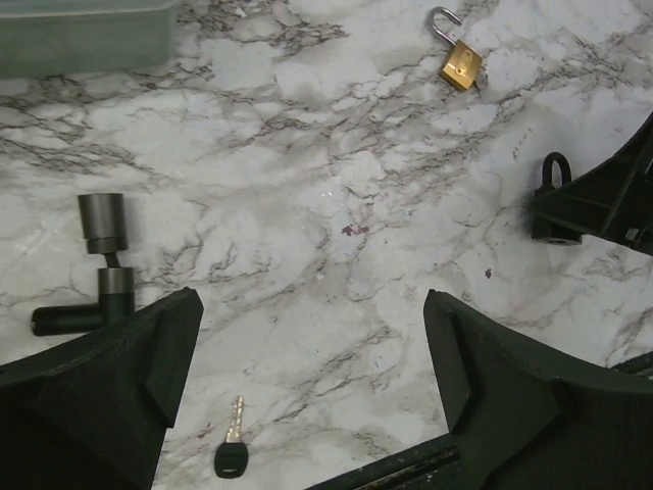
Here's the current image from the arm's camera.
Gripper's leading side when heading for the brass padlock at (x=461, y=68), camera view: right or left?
Right.
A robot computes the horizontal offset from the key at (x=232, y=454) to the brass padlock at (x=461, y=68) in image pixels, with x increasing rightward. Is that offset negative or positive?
Positive.
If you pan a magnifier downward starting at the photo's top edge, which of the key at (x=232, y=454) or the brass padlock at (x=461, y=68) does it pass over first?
The brass padlock.
